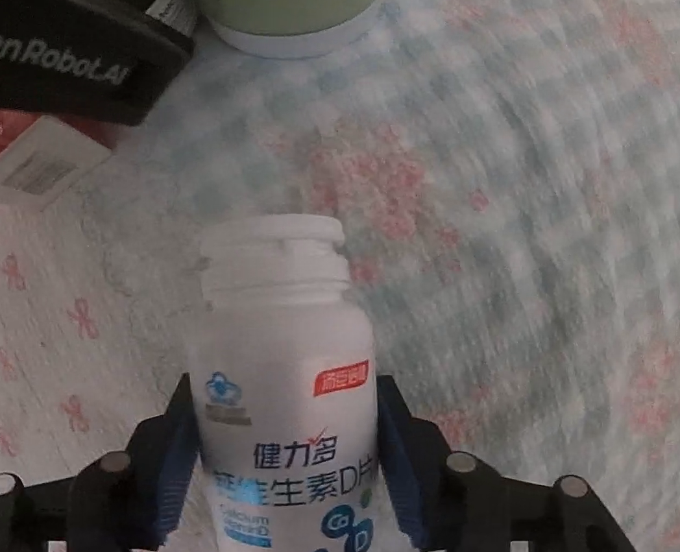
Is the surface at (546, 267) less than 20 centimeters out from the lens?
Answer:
Yes
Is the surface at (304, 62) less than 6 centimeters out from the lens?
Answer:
No
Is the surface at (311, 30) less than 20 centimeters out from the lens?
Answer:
Yes
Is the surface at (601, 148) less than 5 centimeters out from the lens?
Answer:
No
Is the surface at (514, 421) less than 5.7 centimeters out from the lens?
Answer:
No
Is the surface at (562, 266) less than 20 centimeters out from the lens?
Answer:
Yes
